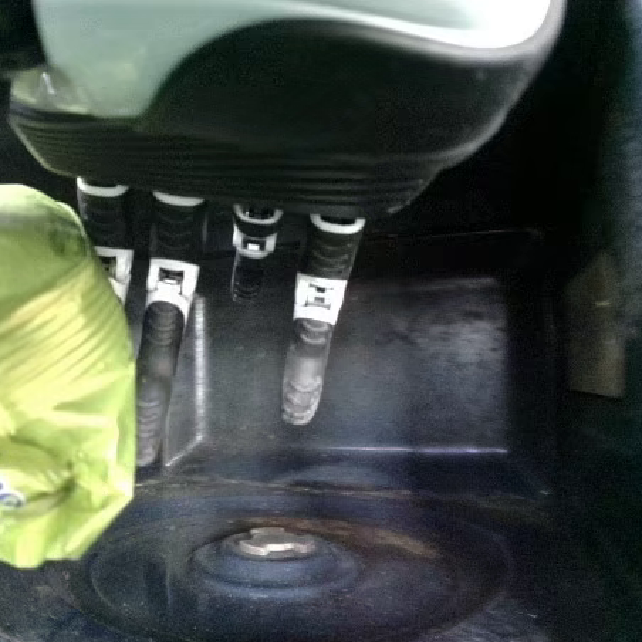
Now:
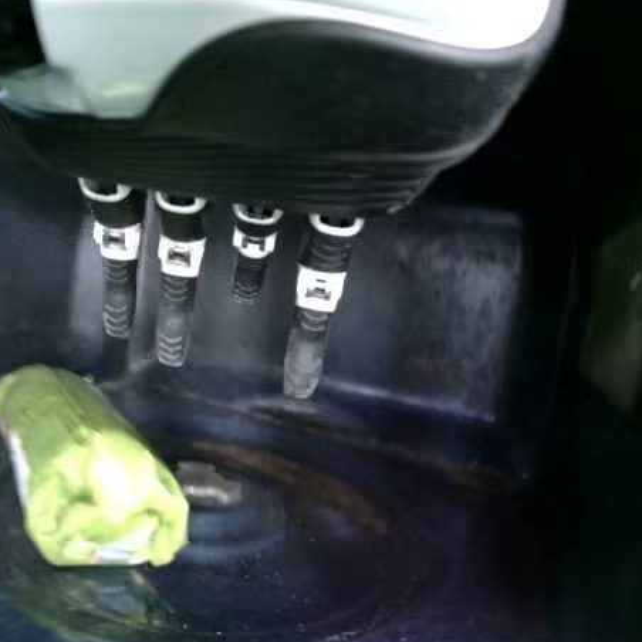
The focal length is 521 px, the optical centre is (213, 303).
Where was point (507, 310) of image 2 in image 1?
[499, 357]
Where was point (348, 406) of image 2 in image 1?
[375, 466]
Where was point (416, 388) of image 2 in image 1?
[433, 440]
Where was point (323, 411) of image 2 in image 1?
[354, 475]
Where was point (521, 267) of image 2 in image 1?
[507, 320]
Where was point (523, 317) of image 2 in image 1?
[513, 361]
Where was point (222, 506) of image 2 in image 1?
[302, 555]
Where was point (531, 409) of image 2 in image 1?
[536, 436]
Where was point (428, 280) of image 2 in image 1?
[427, 345]
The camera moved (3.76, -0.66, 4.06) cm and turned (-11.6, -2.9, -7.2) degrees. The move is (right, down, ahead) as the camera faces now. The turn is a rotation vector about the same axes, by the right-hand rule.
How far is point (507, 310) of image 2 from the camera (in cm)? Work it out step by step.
Match in image 1: (499, 357)
Lens distortion: too large to triangulate
Depth ≈ 28.6 cm
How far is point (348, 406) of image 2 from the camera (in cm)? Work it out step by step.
Match in image 1: (375, 466)
Lens distortion: too large to triangulate
Depth ≈ 32.8 cm
